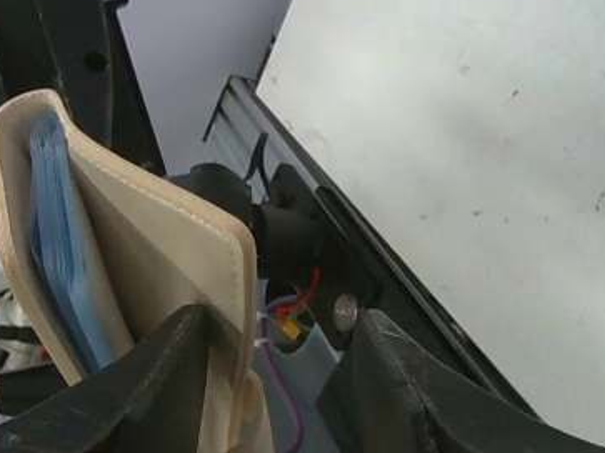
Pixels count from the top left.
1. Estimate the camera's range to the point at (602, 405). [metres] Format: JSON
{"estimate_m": 0.341}
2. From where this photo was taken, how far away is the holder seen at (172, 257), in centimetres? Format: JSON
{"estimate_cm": 14.3}
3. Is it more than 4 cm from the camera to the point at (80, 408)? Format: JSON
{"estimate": true}
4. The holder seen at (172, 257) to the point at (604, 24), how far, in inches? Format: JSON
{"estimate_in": 12.9}
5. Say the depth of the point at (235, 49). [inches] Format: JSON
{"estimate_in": 29.9}
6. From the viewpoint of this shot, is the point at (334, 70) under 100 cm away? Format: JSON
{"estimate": true}
